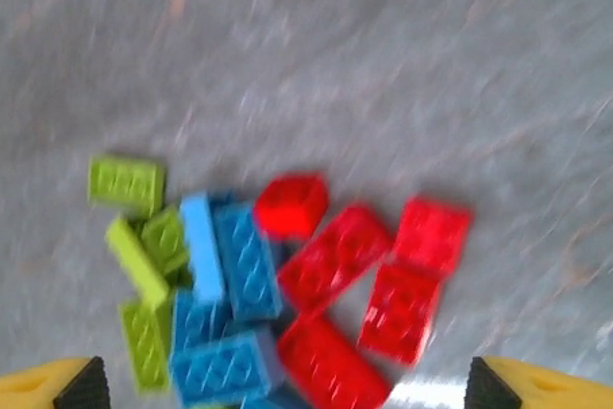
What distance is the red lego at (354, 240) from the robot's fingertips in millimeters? 192 mm
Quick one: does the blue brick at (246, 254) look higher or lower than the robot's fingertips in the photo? higher
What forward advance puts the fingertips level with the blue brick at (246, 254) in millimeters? 194 mm
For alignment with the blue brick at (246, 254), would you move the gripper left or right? left
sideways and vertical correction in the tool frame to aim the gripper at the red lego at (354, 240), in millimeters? 37 mm to the right; 79 mm down
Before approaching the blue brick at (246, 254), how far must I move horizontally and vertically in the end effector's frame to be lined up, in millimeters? 23 mm to the left; 103 mm down
